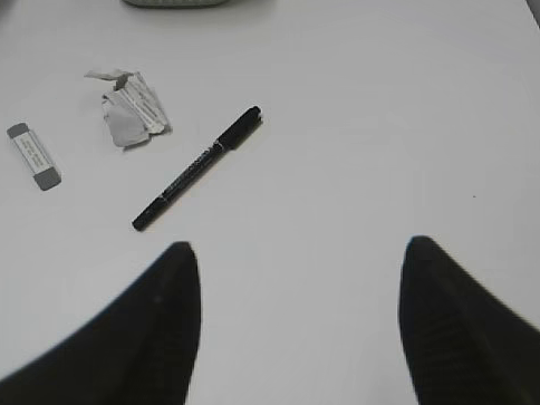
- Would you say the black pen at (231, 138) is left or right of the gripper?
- Left, no doubt.
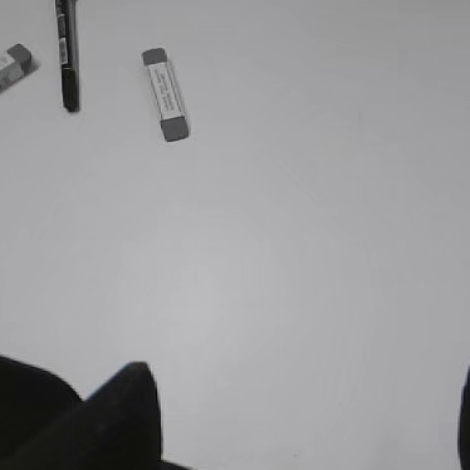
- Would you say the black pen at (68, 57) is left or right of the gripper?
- Left, no doubt.
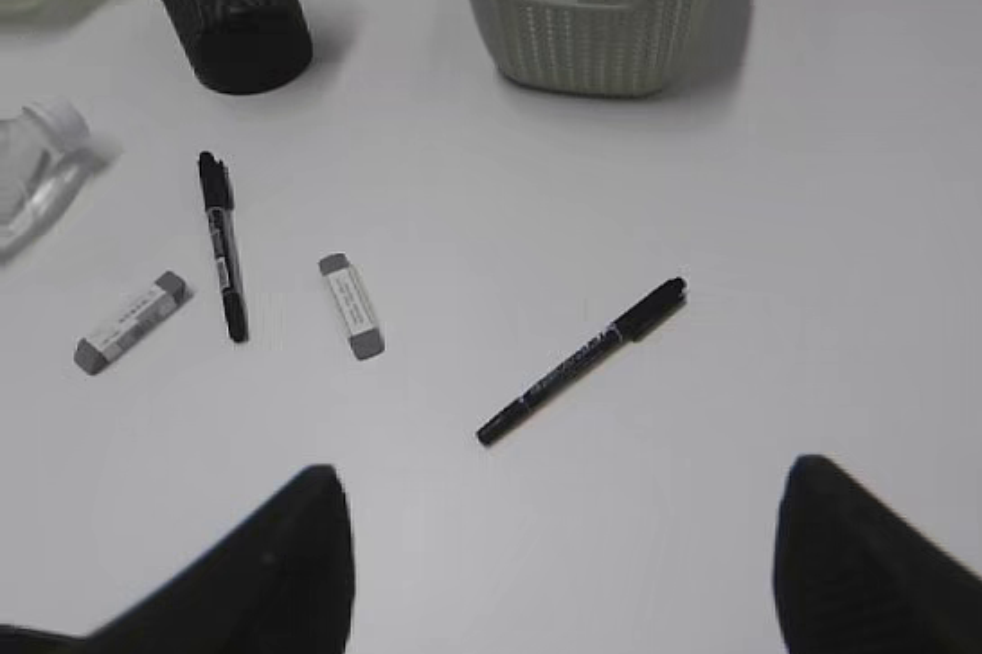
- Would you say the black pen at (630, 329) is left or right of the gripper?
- Right, no doubt.
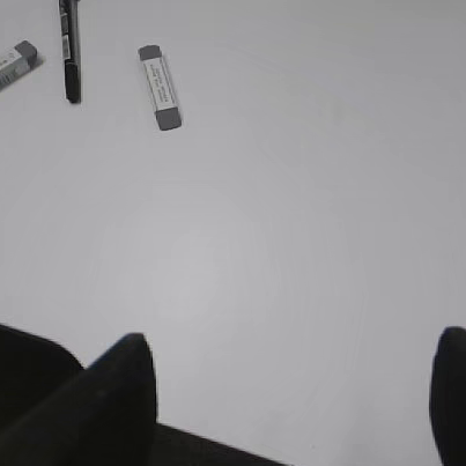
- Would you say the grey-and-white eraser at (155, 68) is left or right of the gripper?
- Left, no doubt.
